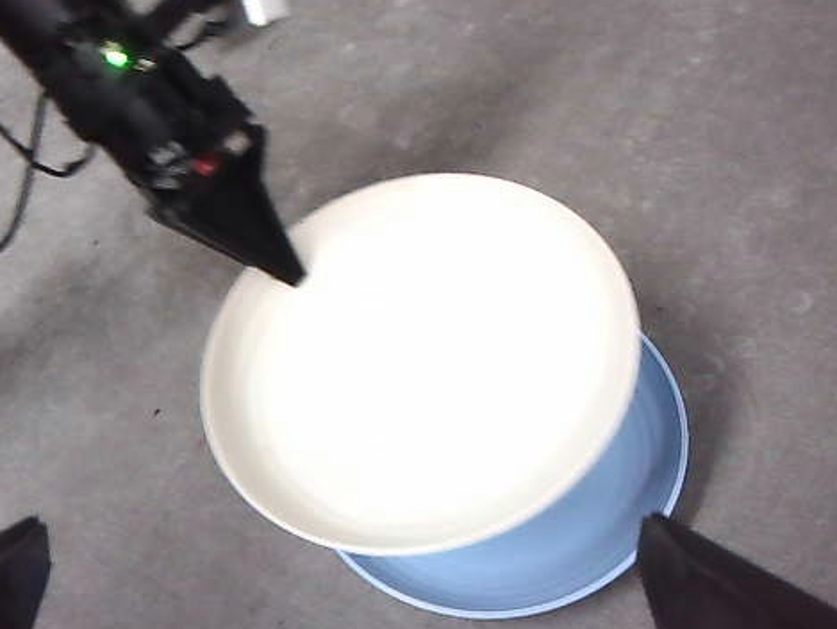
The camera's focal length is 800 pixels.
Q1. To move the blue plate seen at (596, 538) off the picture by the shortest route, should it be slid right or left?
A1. right

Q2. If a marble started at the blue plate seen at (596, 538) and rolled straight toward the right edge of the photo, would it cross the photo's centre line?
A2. no

